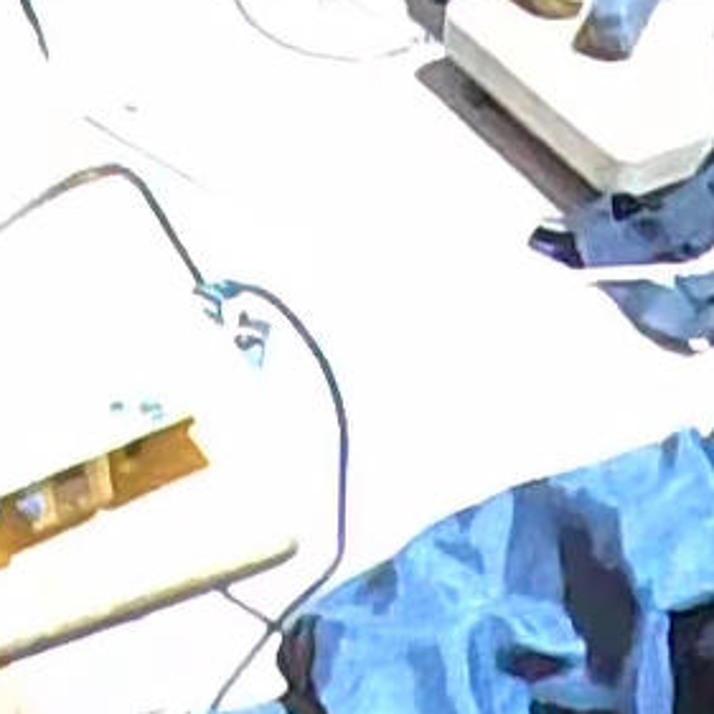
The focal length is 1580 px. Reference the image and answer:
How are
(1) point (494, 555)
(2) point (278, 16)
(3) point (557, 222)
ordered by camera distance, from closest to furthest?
1. (1) point (494, 555)
2. (3) point (557, 222)
3. (2) point (278, 16)

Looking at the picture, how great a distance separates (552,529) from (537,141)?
3.672 feet

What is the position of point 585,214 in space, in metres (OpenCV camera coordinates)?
(0.203, -0.127, 1.450)

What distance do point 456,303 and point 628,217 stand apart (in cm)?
17.0

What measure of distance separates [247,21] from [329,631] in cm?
137.6

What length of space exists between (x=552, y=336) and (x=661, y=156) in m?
0.182

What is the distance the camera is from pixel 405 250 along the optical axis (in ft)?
5.116

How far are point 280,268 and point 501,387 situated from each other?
324 mm

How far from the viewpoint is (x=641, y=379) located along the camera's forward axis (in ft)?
4.591

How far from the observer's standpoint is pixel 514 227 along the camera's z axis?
143.6 cm

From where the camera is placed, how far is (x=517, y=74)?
1.524m

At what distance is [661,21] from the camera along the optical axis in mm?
1500

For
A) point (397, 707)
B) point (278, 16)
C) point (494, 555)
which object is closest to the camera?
point (397, 707)

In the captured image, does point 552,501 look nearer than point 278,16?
Yes

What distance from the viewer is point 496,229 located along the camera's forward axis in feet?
4.768

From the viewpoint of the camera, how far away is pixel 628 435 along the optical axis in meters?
1.444

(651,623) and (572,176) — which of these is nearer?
(651,623)

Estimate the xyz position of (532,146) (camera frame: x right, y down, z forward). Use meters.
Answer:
(0.157, -0.190, 1.463)

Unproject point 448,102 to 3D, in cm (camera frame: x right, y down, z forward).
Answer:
(8.8, -24.7, 156.9)

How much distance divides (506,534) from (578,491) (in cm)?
2.0

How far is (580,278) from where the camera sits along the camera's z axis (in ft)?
4.602

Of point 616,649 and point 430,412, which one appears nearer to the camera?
point 616,649

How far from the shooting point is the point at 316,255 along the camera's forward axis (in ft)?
5.431
